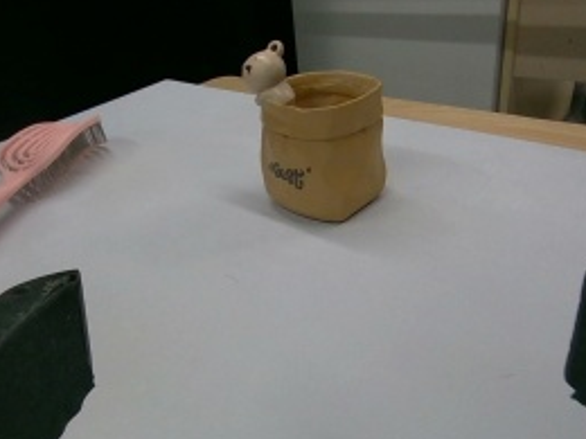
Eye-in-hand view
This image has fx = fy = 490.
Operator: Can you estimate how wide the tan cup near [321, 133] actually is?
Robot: 76 millimeters.
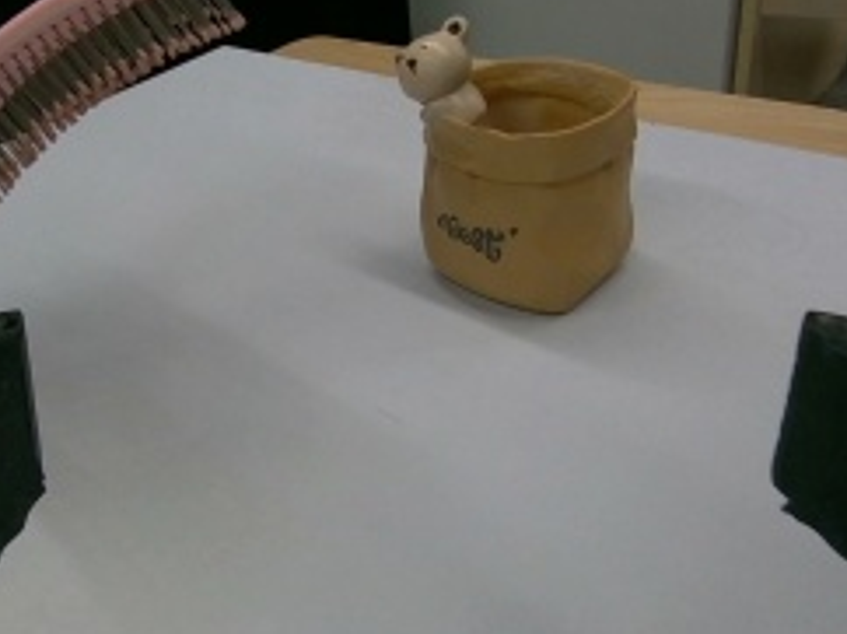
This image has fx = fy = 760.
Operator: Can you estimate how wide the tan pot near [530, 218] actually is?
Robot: 75 millimeters.
